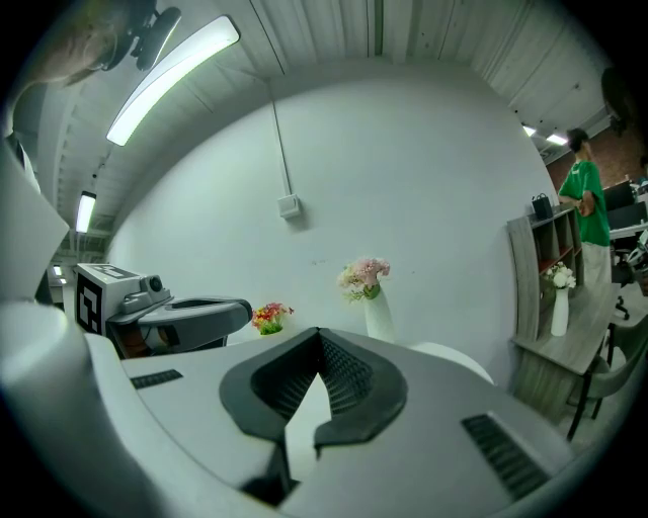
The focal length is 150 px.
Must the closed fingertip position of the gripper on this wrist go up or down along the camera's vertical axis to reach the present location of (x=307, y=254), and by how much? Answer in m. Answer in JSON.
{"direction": "up", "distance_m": 0.062}

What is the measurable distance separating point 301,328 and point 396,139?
1009mm

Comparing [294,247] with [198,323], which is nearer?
[198,323]

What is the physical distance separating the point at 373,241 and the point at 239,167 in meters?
0.843

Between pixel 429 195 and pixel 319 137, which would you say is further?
pixel 319 137

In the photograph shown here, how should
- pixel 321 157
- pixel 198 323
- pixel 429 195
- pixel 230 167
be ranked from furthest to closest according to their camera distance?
1. pixel 230 167
2. pixel 321 157
3. pixel 429 195
4. pixel 198 323

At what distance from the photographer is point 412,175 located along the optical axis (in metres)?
0.588

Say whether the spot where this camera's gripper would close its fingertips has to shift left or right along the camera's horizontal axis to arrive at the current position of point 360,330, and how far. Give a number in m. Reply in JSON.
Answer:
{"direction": "right", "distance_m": 0.159}

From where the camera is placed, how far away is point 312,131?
68.5 centimetres

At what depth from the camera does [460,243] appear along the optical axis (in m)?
0.536

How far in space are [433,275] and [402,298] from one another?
0.165 meters

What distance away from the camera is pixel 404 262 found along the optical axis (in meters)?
0.576

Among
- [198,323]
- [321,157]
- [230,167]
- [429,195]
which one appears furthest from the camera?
[230,167]

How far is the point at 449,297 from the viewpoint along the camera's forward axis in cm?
53.1

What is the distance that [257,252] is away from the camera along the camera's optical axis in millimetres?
696

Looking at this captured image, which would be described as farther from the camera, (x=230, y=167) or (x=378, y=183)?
(x=230, y=167)

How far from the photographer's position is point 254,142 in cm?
74.8

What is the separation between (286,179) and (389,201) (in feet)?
1.605

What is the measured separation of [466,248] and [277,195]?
2.947 ft

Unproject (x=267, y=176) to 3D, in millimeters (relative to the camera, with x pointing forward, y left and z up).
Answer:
(710, 289, 412)

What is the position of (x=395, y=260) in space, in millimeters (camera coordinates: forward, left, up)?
(583, -287, -16)

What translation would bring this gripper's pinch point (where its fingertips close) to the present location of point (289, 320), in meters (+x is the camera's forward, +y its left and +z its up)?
(0.541, 0.150, -0.233)

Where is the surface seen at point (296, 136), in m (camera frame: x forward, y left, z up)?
(0.698, 0.152, 0.654)

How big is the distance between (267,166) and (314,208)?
37.3 centimetres

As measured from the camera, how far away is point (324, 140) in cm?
66.9

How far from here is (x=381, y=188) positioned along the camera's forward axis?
2.000ft

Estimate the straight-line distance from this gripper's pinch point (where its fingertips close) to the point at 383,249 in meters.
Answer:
0.553
